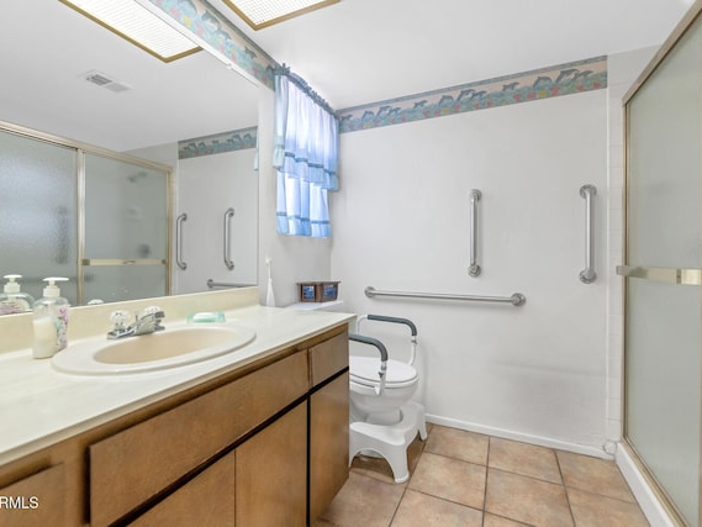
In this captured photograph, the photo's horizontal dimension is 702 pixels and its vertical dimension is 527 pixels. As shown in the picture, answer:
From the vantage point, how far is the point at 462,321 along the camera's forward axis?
6.89 feet

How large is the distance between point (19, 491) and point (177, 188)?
111cm

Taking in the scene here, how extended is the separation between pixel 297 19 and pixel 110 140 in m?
0.99

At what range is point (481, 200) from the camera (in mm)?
2035

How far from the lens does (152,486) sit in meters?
0.63

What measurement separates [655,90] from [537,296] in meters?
1.09

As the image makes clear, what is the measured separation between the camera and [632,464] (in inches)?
63.3

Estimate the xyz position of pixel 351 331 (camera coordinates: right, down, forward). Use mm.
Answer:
(-2, 464, 2239)

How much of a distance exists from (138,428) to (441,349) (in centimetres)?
186

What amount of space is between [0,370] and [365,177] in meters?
2.04

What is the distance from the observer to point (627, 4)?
4.78ft

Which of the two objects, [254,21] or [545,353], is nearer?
[254,21]

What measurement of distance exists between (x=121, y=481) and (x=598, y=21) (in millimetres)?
2394

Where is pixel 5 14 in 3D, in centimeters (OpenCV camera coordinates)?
(-95, -69, 88)

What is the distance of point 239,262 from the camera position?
64.5 inches

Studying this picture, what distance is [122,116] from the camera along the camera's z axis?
114 cm

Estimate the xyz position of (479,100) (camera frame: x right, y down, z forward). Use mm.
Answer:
(789, -1004, 2038)

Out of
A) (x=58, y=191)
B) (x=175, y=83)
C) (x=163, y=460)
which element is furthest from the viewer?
(x=175, y=83)

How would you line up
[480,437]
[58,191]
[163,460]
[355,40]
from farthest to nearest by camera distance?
1. [480,437]
2. [355,40]
3. [58,191]
4. [163,460]

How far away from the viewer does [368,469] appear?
1.70 meters

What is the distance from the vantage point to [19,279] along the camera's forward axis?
34.7 inches

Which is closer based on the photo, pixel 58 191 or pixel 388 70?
pixel 58 191

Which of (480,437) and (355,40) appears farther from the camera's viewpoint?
(480,437)
